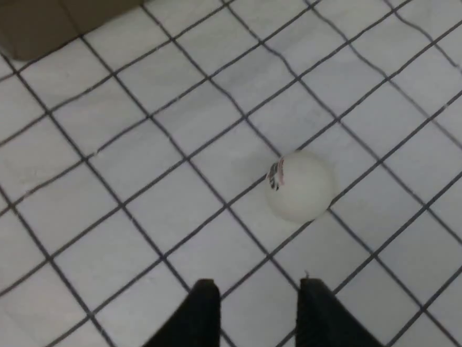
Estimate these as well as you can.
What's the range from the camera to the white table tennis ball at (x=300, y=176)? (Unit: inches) about 10.1 inches
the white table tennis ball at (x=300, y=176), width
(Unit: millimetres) about 40 millimetres
